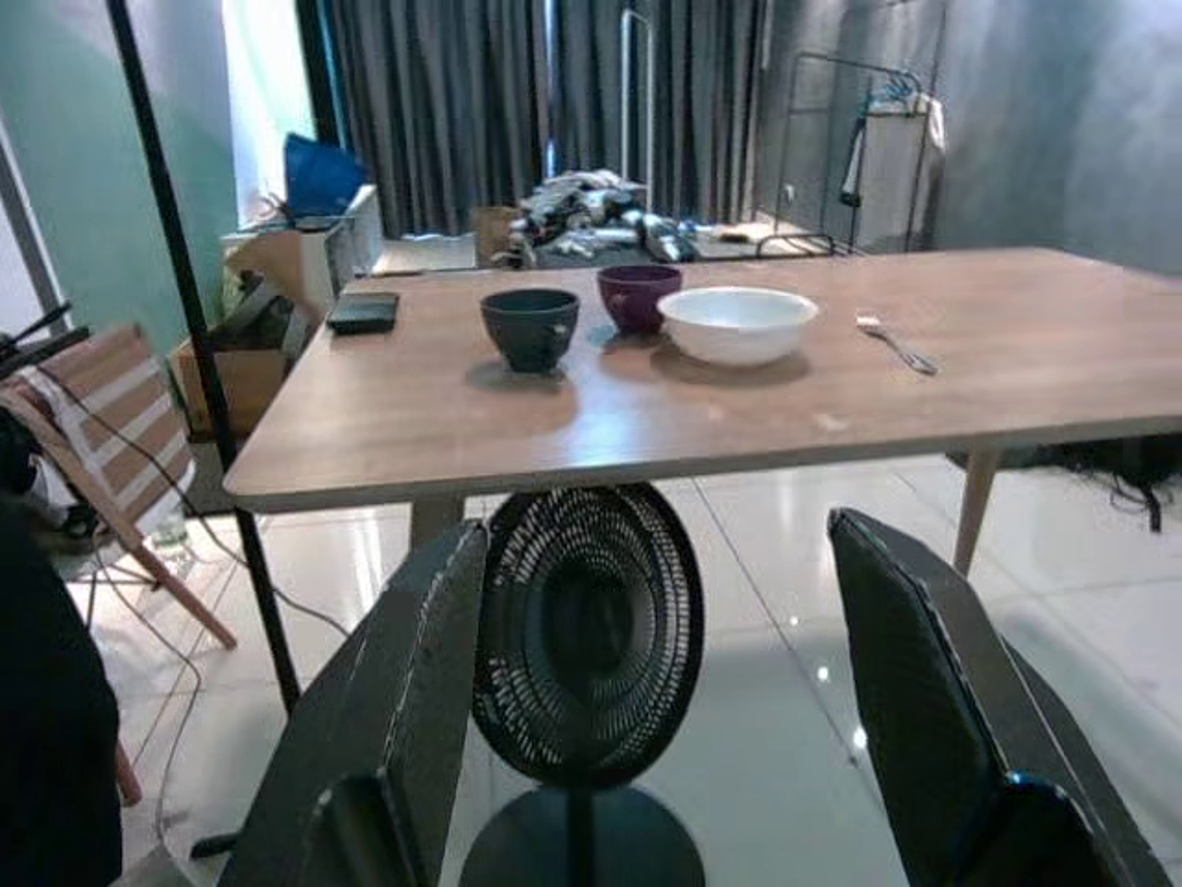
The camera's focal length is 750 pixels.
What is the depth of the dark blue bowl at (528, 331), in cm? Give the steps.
Physical span ≈ 8.3 cm
Endpoints: (486, 331), (573, 331)
Span in pixels = 573 − 486 = 87 px
Distance = focal length × physical span / span in pixels = 750 × 8.3 / 87 = 71.6 cm
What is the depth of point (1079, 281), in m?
1.067
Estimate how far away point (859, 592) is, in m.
0.096
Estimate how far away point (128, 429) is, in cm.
106.5
